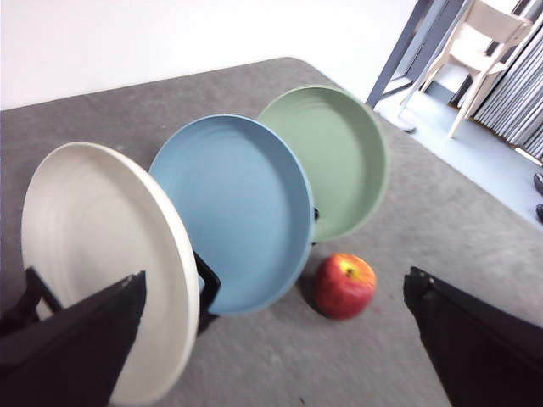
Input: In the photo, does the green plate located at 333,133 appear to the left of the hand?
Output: No.
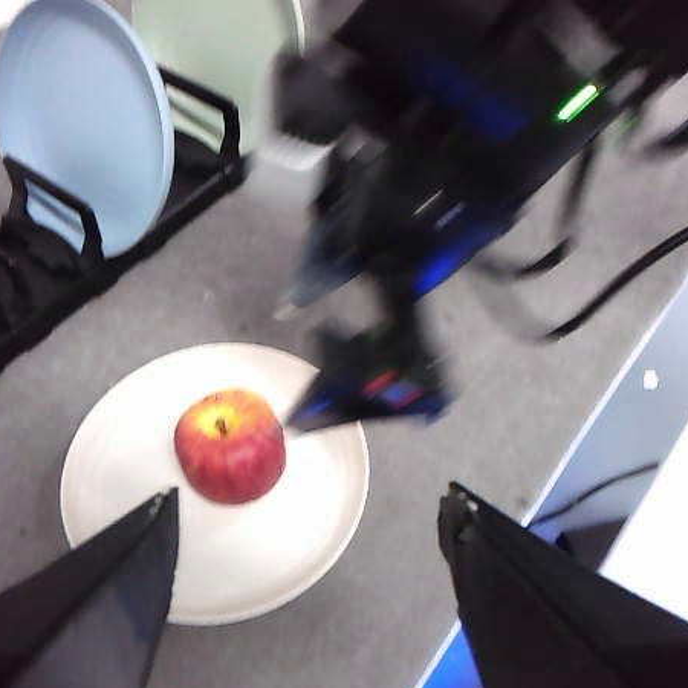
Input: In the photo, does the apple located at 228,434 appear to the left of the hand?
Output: Yes.
